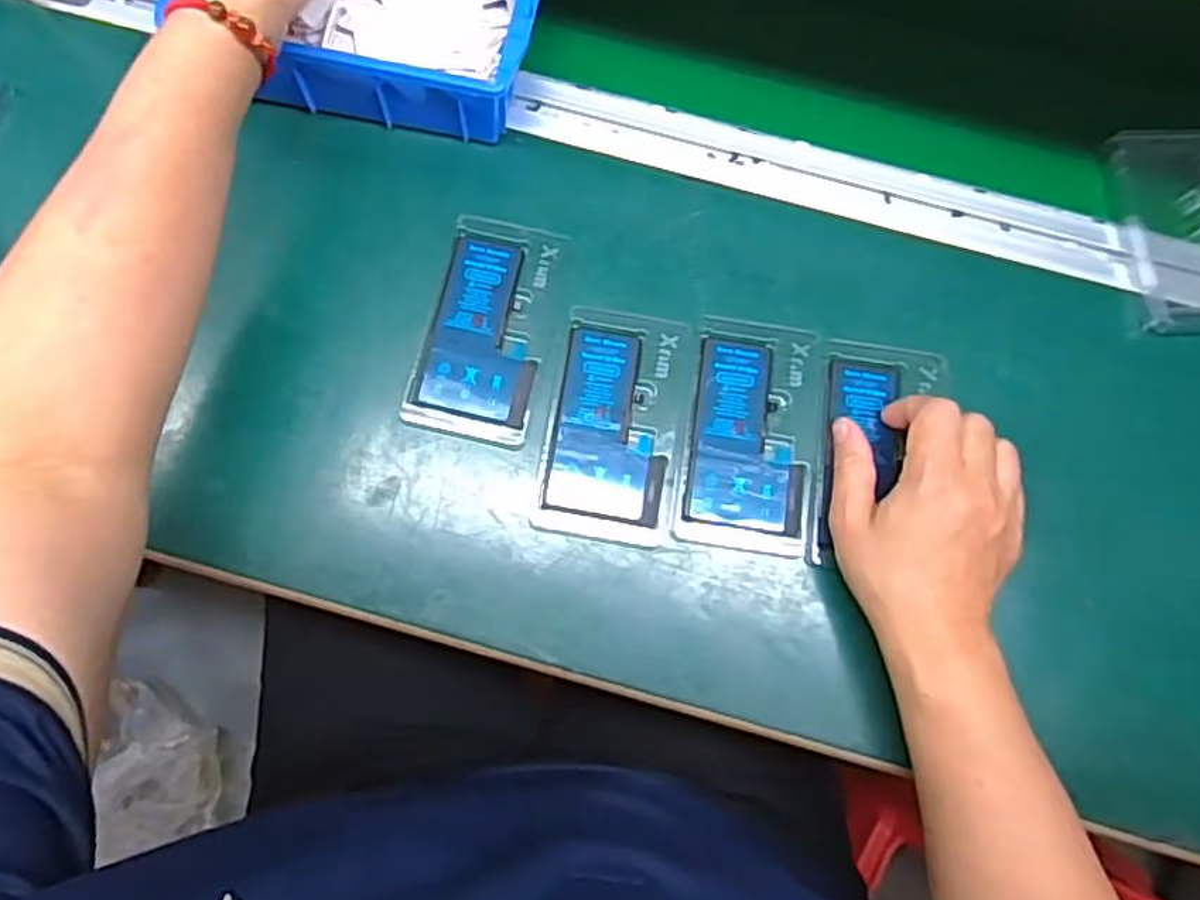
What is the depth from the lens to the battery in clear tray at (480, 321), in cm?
46.2
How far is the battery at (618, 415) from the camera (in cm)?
44.7
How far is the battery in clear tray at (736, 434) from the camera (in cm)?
44.8
